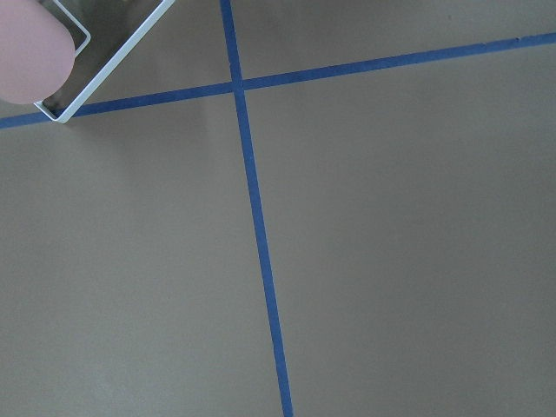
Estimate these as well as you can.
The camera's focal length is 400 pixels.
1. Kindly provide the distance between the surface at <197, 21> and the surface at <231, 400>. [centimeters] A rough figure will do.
37 centimeters
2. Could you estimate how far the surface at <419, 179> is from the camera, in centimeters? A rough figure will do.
39 centimeters
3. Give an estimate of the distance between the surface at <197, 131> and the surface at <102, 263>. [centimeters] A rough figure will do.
16 centimeters
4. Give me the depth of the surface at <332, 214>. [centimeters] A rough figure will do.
39 centimeters
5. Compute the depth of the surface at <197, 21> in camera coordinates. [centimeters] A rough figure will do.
38 centimeters
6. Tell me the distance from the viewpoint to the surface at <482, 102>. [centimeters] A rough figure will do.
38 centimeters
